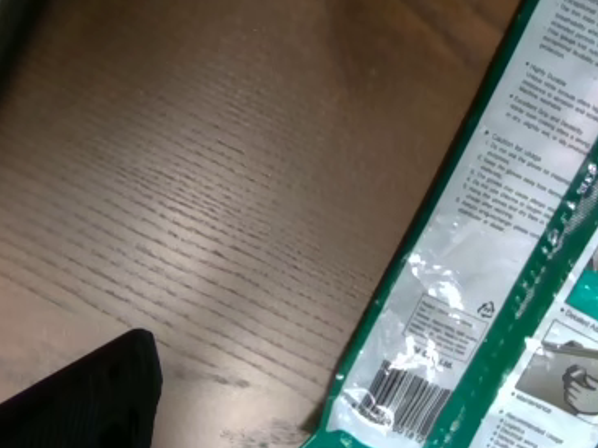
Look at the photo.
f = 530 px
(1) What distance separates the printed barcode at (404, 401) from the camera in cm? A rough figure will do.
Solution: I'd say 25 cm.
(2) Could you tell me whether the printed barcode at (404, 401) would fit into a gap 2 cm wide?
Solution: no
